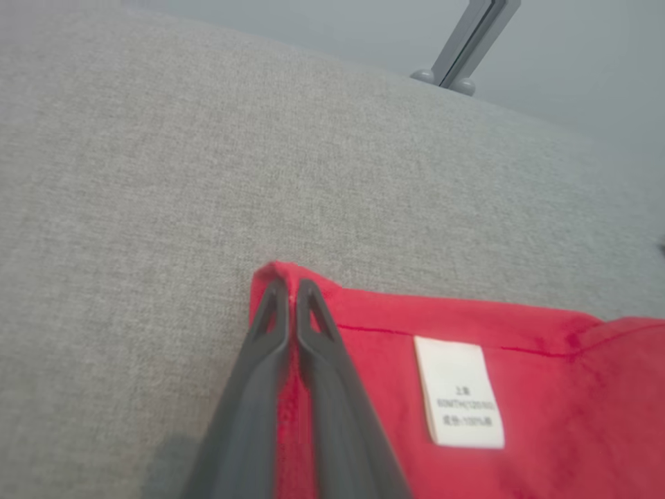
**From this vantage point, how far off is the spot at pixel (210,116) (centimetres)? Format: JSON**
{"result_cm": 15.8}

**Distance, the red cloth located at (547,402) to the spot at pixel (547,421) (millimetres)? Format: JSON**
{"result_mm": 7}

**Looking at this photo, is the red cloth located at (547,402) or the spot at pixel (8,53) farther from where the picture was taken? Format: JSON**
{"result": "spot at pixel (8,53)"}

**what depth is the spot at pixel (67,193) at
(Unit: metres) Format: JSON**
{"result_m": 0.112}

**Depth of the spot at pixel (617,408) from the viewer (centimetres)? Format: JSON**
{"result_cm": 11.3}

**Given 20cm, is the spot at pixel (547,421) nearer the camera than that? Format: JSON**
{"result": true}

